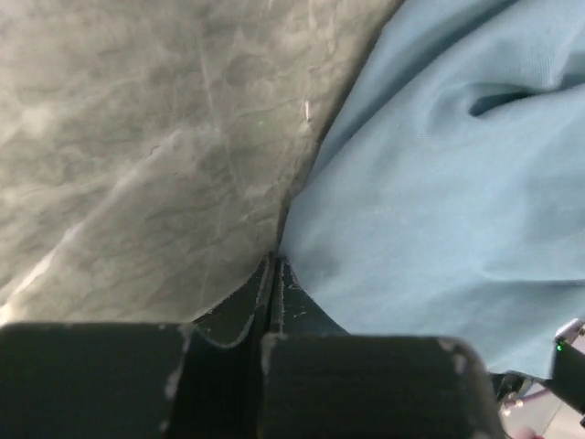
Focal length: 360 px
Input: Compute the depth of the point at (x=457, y=92) in camera coordinates. No need to be exact.
Output: Maybe 0.14 metres.
Input: Compute the depth of the point at (x=475, y=339) in camera coordinates. No need to be exact.
Output: Maybe 0.19 metres.
Input: Compute the depth of the point at (x=323, y=326) in camera coordinates. No need to be exact.
Output: Maybe 0.08 metres.
Input: Compute the depth of the point at (x=283, y=142) in camera coordinates. No need to be exact.
Output: Maybe 0.13 metres.
Input: Compute the depth of the point at (x=495, y=296) in camera coordinates. No need to be exact.
Output: Maybe 0.19 metres.
Input: Compute the depth of the point at (x=97, y=105) in camera coordinates. No need to be exact.
Output: Maybe 0.10 metres.
Input: Estimate how far from the lens the point at (x=498, y=147) is. No need to be exact.
Output: Estimated at 0.15 metres.
